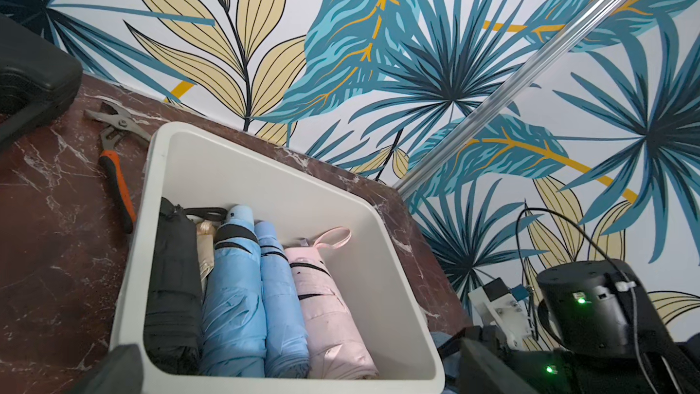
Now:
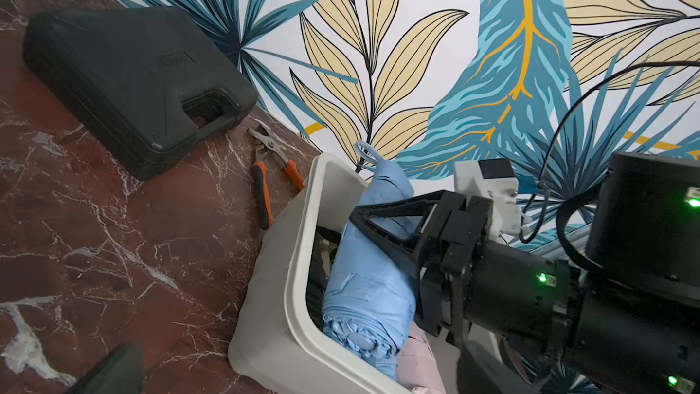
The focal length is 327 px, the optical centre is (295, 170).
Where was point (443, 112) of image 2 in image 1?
[318, 39]
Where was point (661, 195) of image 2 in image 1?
moved
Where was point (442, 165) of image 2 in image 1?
[331, 96]
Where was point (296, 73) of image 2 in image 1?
[134, 26]
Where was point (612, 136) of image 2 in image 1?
[474, 28]
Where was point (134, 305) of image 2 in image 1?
out of view
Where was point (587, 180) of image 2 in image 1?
[460, 76]
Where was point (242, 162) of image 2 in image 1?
[83, 157]
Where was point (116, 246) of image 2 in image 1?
out of view
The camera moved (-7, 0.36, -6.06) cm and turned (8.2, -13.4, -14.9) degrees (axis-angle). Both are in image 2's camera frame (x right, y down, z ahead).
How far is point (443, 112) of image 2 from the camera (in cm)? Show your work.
In image 1: (318, 39)
Lens distortion: small, but non-square pixels can throw off triangulation
Estimated depth ≈ 65.0 cm
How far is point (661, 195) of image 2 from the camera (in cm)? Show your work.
In image 1: it moved, so can't triangulate
Estimated depth ≈ 15.9 cm
